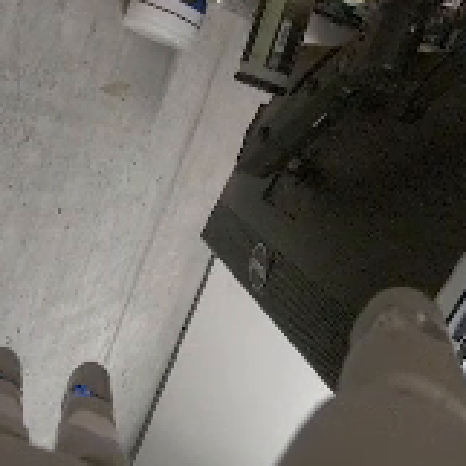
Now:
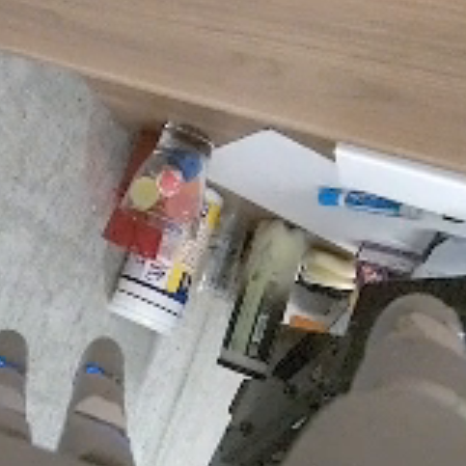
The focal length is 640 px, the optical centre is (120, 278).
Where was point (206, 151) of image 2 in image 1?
out of view
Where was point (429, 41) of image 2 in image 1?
out of view
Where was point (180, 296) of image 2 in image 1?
[199, 5]
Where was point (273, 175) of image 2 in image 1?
out of view
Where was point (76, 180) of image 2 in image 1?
out of view
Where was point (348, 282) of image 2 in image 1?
out of view
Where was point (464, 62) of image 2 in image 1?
out of view
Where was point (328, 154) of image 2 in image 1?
out of view
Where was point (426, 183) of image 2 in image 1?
out of view
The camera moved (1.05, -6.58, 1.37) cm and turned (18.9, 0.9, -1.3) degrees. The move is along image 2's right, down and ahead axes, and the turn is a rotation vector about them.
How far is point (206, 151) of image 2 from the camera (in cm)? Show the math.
Match in image 1: out of view, so can't triangulate
Depth: about 74.0 cm
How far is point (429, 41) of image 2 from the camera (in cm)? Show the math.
Match in image 1: out of view, so can't triangulate
Depth: about 28.7 cm
